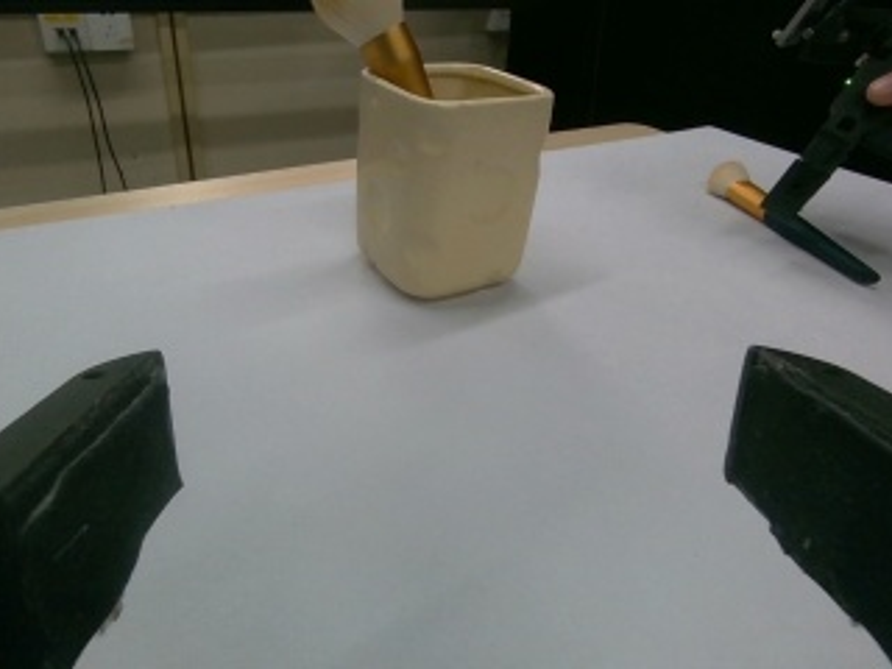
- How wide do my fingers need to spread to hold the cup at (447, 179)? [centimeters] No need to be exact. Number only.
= 10
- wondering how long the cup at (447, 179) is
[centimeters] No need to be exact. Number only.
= 14
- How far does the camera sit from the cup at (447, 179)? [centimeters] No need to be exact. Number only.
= 29
